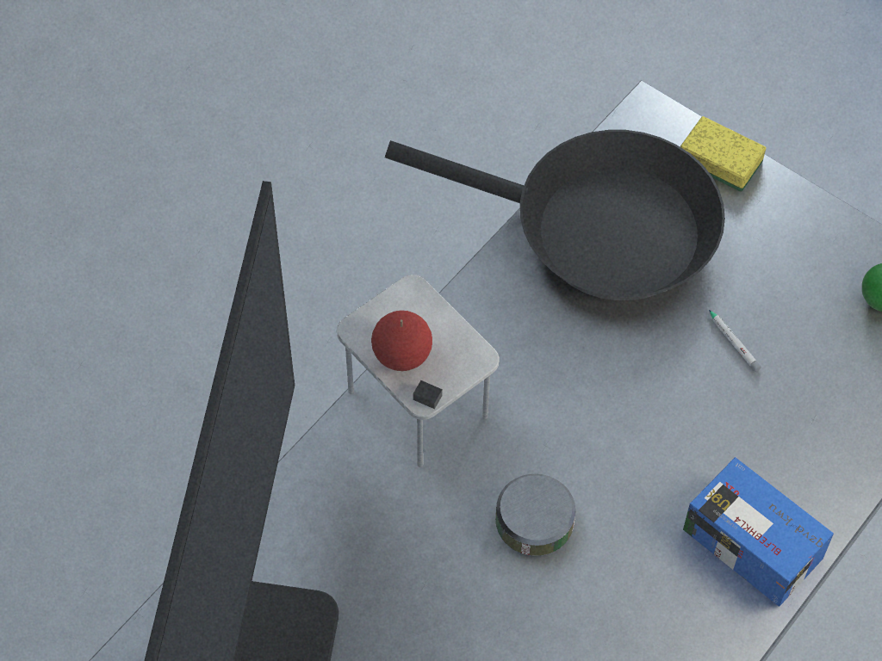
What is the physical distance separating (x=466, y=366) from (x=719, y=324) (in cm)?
34.4

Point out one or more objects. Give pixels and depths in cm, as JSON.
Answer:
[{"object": "pan", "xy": [607, 210], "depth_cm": 227.5}, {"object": "pen", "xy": [736, 342], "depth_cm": 217.4}]

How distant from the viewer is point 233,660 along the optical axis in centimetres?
185.9

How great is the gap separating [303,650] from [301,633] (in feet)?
0.06

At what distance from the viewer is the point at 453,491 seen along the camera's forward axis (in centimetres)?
208.1

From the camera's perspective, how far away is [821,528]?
1.99 metres

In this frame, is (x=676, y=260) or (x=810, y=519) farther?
(x=676, y=260)

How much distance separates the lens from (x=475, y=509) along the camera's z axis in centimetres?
206.9

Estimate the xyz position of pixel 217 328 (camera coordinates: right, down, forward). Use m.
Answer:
(-0.353, -0.003, 3.004)

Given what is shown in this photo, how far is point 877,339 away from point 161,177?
4.574 ft

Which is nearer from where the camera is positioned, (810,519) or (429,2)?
(810,519)

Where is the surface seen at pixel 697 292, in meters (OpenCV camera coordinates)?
(0.299, -0.045, 2.220)

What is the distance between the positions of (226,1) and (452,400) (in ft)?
5.14

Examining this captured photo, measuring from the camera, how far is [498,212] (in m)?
3.13

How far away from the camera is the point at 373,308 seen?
2.05m

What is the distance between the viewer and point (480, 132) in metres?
3.21

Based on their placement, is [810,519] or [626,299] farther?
[626,299]

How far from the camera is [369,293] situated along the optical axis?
9.975ft
